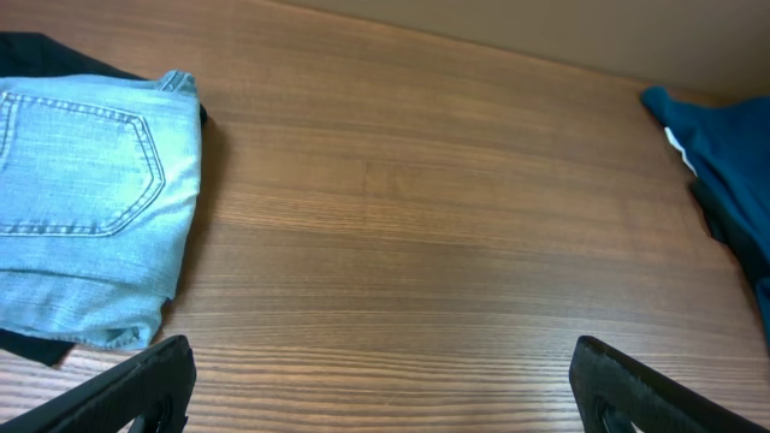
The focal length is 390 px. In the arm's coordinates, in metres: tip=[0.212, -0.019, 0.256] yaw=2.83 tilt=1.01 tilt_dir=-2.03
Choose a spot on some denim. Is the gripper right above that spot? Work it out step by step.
Denim: at (100, 132)
Spot straight below the gripper: (305, 419)
Gap right in the image ≈ -0.205 m
Gap up in the image ≈ 0.211 m
Image right, in the arm's axes = (cos(yaw), sin(yaw)) = (cos(2.83), sin(2.83)) = (-0.952, 0.307)
Image up, in the arm's axes = (-sin(yaw), cos(yaw)) = (-0.307, -0.952)
Move = gap right × image right + gap up × image up = -0.205 × (-0.952, 0.307) + 0.211 × (-0.307, -0.952) = (0.130, -0.264) m
Target = tip + move = (0.212, -0.019) + (0.130, -0.264) = (0.342, -0.283) m
Distance to move = √(0.130² + (-0.264)²) = 0.294 m
Lined up (within 0.02 m)? 0.294 ≥ 0.02, so no
